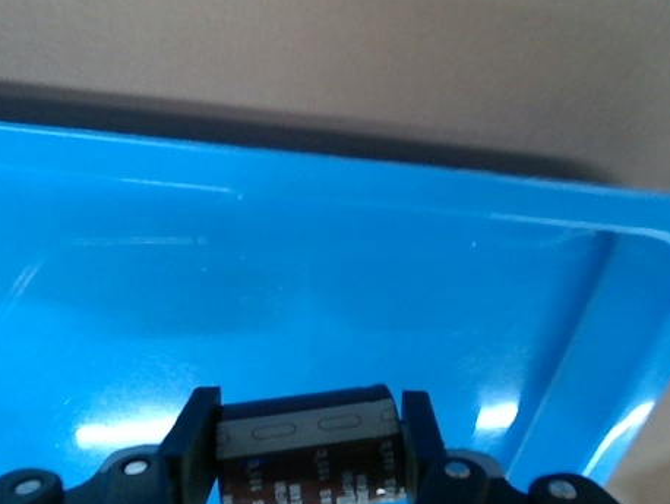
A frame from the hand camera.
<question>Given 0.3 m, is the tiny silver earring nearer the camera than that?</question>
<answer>I don't see a tiny silver earring.</answer>
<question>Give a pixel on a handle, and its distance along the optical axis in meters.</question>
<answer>I can't find the handle in this picture.</answer>
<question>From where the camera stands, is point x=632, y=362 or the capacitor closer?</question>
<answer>the capacitor</answer>
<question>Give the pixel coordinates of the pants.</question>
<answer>No pants in view, so I can't say.</answer>
